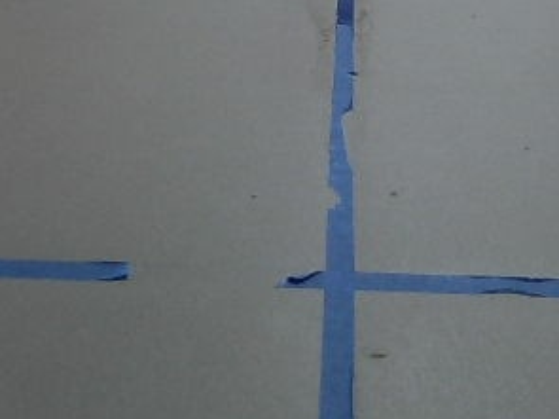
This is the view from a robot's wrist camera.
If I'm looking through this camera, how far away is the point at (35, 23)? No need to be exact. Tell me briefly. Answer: Looking through the camera, the point at (35, 23) is about 50 cm away.
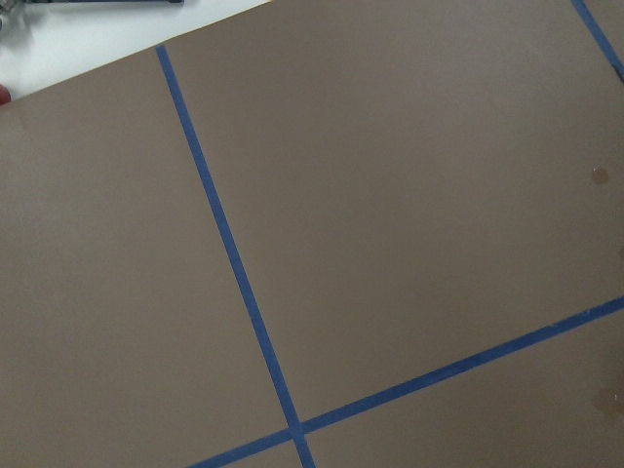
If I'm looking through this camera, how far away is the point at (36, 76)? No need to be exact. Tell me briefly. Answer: Looking through the camera, the point at (36, 76) is about 57 cm away.
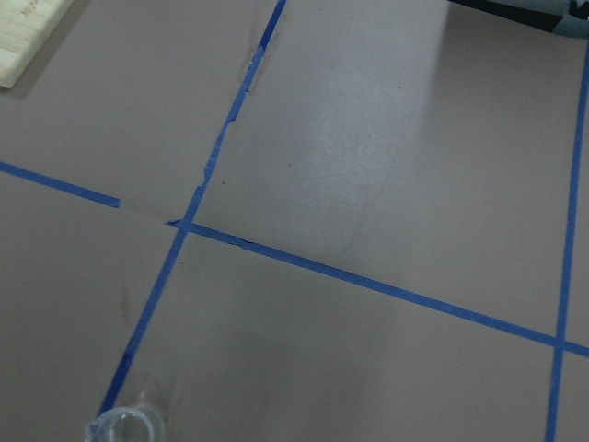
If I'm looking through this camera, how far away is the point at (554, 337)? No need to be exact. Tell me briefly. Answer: Looking through the camera, the point at (554, 337) is about 43 cm away.
